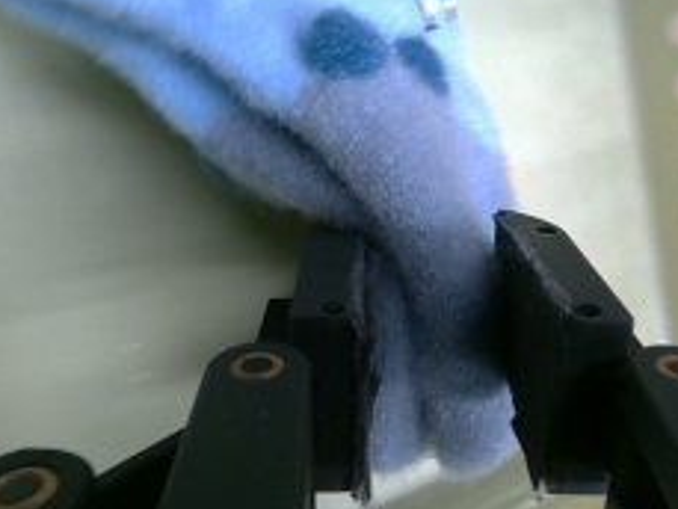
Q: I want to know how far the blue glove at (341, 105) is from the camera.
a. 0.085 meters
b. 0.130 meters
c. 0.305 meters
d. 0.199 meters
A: a
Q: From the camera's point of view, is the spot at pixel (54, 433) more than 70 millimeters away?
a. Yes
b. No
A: a
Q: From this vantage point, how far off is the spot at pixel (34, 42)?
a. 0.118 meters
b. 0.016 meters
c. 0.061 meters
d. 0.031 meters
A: a
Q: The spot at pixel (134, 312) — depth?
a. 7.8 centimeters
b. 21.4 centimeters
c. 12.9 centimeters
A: c
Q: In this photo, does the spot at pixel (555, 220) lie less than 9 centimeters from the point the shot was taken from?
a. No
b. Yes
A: a
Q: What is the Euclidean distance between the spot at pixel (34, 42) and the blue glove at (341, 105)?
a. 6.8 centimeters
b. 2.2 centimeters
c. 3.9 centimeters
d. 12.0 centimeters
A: a
